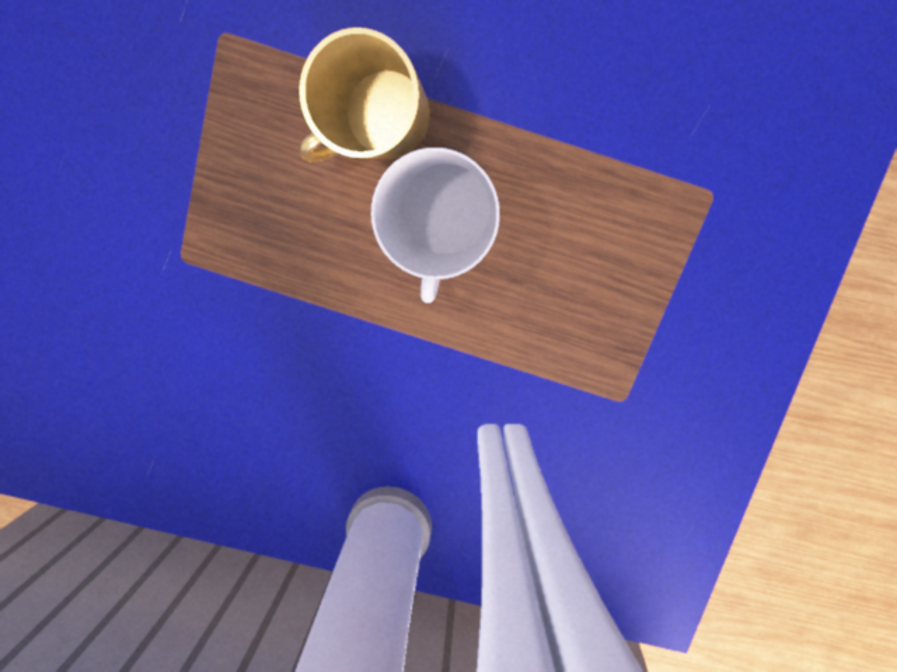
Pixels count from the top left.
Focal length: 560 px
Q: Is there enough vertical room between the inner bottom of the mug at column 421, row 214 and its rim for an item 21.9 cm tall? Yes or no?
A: no
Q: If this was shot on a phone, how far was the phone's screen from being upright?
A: approximately 74 deg
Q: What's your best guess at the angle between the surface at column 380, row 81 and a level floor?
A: approximately 0 deg
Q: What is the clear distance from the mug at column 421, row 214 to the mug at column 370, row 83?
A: approximately 0.9 cm
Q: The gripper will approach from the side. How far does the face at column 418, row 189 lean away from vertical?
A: approximately 89 deg
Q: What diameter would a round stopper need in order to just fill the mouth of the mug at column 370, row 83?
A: approximately 7.7 cm
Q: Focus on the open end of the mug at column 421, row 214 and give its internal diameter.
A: approximately 9.2 cm
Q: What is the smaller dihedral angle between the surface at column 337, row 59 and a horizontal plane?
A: approximately 88 deg
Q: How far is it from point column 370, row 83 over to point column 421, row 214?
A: approximately 12.1 cm
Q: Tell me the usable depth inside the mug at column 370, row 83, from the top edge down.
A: approximately 10.9 cm
